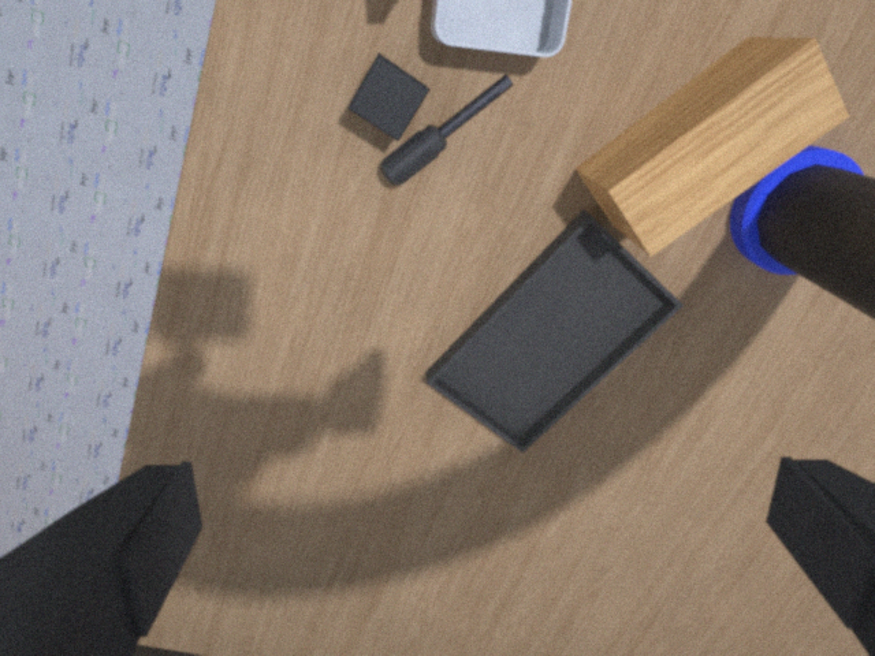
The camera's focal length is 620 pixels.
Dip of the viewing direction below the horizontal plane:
64°
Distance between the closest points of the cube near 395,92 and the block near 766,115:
5 in
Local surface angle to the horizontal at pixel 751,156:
0°
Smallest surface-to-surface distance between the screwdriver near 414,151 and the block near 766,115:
3 in
